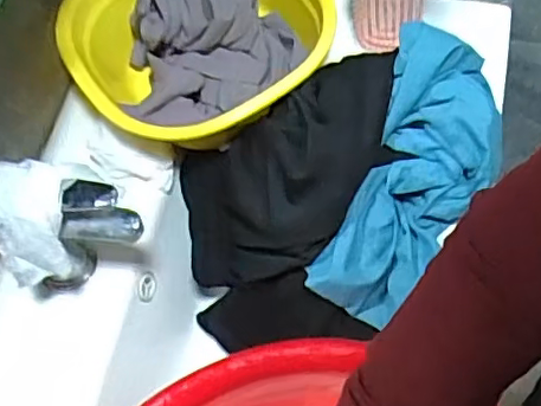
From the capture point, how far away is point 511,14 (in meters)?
0.781

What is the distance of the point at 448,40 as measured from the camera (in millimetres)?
634

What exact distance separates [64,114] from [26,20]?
9.9 cm

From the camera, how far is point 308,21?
2.484 ft

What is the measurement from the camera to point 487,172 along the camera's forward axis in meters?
0.605

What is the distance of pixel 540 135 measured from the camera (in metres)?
0.957

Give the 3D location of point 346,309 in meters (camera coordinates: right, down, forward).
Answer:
(0.078, 0.109, 0.672)

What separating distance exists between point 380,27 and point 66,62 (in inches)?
13.09

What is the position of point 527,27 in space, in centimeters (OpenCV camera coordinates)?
(31.8, -21.8, 79.4)

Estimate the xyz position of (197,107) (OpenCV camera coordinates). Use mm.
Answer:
(-71, -98, 730)

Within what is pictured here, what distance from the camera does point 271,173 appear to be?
2.136 ft

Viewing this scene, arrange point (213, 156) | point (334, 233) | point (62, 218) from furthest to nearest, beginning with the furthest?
point (213, 156), point (334, 233), point (62, 218)

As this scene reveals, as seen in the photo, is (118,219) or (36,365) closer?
(118,219)

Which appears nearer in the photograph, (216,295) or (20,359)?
(20,359)

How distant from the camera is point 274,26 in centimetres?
79.5

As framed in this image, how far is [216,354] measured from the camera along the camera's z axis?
0.818 m

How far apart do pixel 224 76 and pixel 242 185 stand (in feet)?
0.415

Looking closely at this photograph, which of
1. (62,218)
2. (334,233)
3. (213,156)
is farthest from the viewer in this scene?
(213,156)

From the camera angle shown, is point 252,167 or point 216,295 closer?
point 252,167

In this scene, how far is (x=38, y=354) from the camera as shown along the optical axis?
66.4 cm

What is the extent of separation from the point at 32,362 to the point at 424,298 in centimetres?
43.3

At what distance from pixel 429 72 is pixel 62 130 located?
1.307 ft

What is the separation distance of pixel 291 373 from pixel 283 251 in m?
0.180
